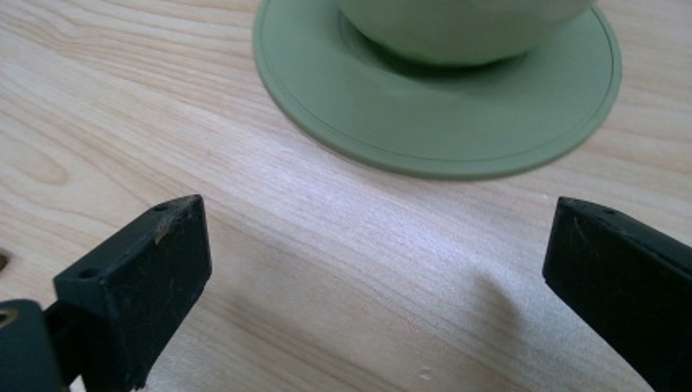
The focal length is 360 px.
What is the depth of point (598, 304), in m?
0.073
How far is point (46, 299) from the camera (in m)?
0.104
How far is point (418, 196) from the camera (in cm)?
12.1
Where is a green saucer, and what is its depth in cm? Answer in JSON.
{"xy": [477, 123], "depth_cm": 13.1}
